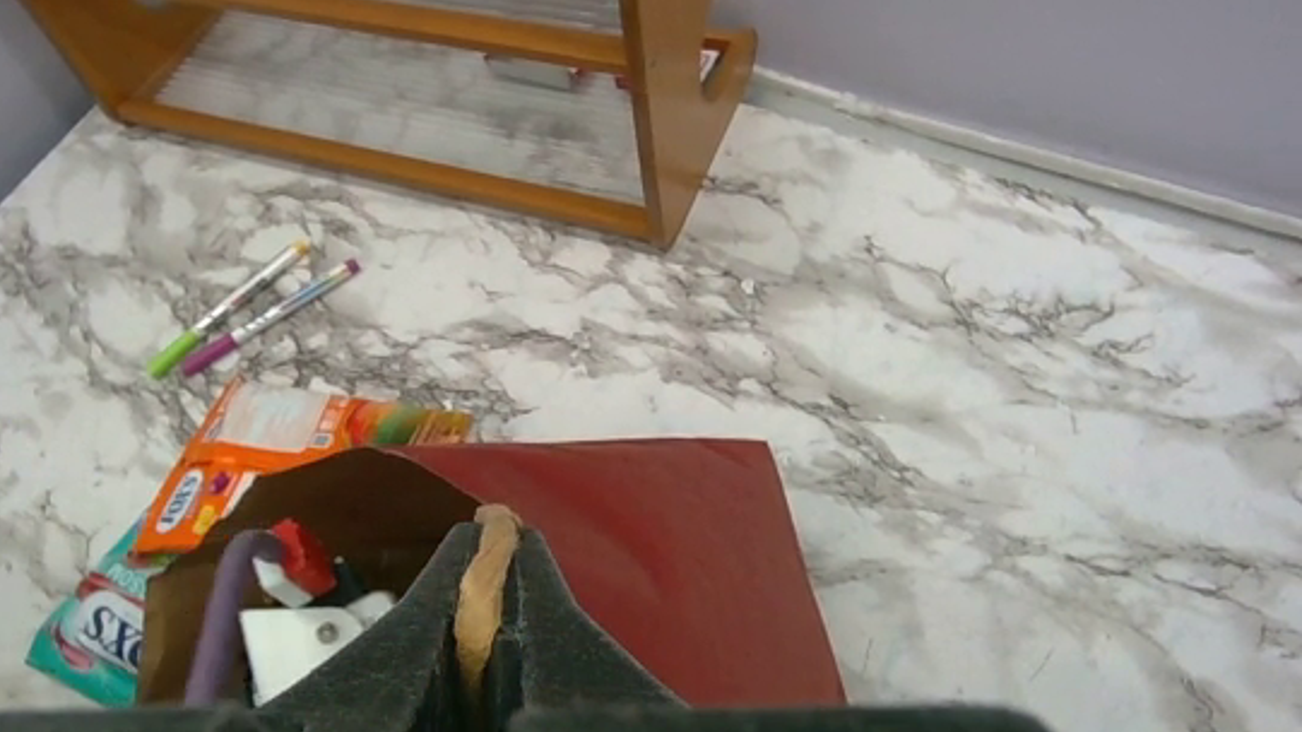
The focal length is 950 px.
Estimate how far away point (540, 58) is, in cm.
51.8
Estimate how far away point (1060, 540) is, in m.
0.493
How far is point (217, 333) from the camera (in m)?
0.665
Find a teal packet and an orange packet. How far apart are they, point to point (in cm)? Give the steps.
Teal packet: at (85, 646), depth: about 53.6 cm
Orange packet: at (256, 432), depth: about 57.3 cm
Difference across the image: about 15.0 cm
Depth difference = 57.3 - 53.6 = 3.7 cm
Straight-line distance = sqrt(difference across the image^2 + depth difference^2) = sqrt(15.0^2 + 3.7^2) = 15.4 cm
